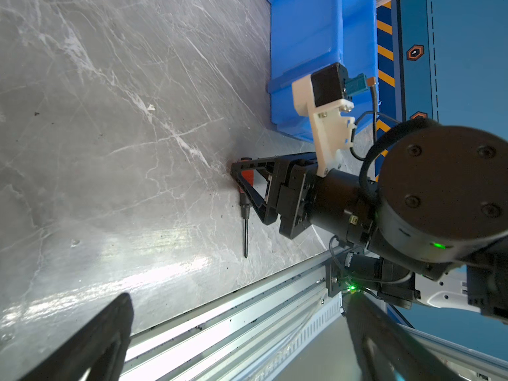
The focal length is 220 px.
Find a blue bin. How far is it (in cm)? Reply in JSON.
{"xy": [323, 16], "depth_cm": 28.2}
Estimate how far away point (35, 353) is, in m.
0.156
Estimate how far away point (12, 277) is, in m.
0.150
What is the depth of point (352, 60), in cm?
38.6
